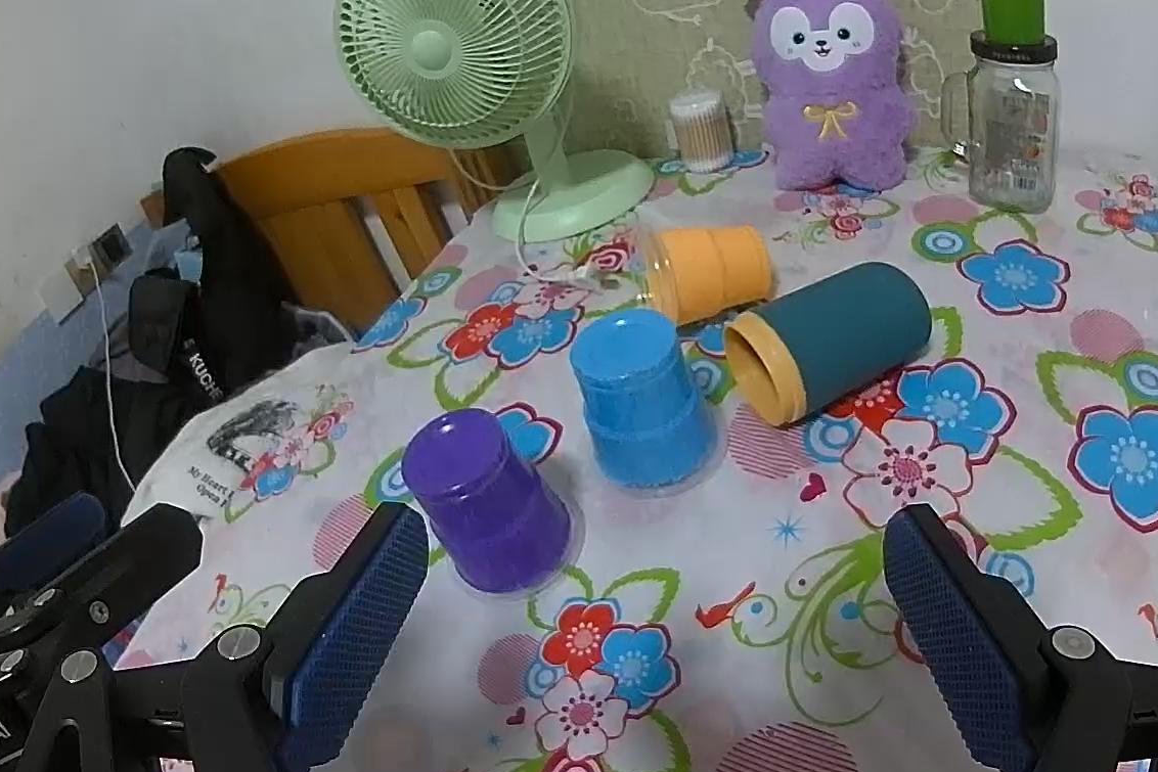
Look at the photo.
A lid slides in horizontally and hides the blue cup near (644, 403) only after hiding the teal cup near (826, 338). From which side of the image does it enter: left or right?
right
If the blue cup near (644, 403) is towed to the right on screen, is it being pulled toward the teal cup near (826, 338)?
yes
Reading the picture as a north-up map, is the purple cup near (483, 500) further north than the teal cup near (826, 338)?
no
